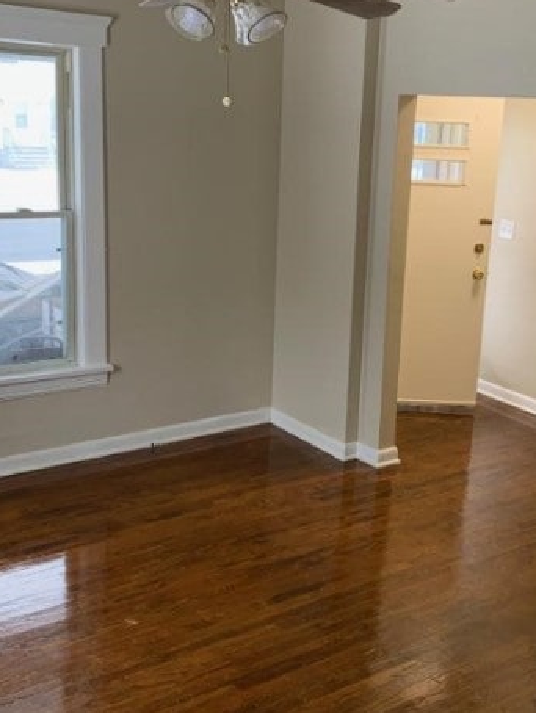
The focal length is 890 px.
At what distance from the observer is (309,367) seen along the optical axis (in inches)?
201

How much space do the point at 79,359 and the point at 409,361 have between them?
6.90 feet

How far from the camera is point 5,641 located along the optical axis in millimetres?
3178

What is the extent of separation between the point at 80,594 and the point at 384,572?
1.23 metres

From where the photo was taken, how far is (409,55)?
168 inches

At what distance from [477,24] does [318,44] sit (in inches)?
42.1

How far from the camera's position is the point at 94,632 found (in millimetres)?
3244

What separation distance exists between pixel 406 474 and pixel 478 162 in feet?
6.41

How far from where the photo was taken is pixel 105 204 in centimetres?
454

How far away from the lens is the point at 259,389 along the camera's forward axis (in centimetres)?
539

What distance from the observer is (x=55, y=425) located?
4725 mm

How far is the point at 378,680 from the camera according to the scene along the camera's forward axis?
2.98 metres

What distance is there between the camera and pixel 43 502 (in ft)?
14.2

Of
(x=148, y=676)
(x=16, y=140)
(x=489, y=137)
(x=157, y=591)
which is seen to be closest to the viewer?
(x=148, y=676)

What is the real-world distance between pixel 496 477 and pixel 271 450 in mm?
1249

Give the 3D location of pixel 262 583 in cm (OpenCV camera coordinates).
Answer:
(-2, 91, 359)

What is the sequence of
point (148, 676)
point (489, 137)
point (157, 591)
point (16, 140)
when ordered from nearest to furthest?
point (148, 676)
point (157, 591)
point (16, 140)
point (489, 137)

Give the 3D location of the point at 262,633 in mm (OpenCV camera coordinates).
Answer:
(-17, 1005, 3240)

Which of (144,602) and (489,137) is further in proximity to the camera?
(489,137)

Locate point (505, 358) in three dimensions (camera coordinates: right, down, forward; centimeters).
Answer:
(162, 1, 599)

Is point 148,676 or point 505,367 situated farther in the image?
point 505,367

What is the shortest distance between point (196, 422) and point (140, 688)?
2.38 metres

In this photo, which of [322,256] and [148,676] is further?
[322,256]
